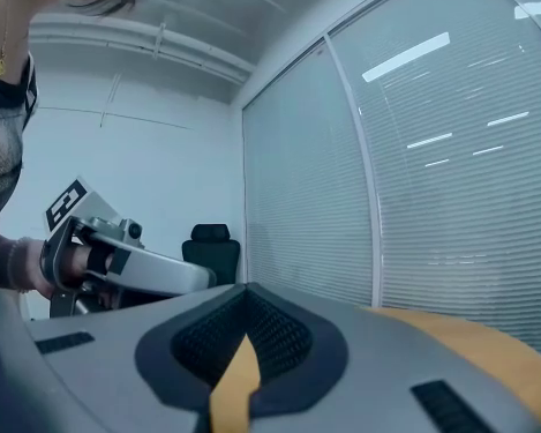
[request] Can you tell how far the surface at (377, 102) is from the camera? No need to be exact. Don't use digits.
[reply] Six hundred ninety-five millimetres
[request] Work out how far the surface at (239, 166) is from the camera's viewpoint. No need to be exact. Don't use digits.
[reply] One thousand six hundred thirty-six millimetres
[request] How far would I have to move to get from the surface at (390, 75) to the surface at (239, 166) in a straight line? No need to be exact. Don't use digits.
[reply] One thousand three hundred eighty-one millimetres
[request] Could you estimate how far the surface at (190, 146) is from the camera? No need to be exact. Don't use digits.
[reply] One thousand four hundred eighty-seven millimetres
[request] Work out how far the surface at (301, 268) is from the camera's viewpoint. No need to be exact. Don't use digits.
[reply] One thousand ninety-two millimetres
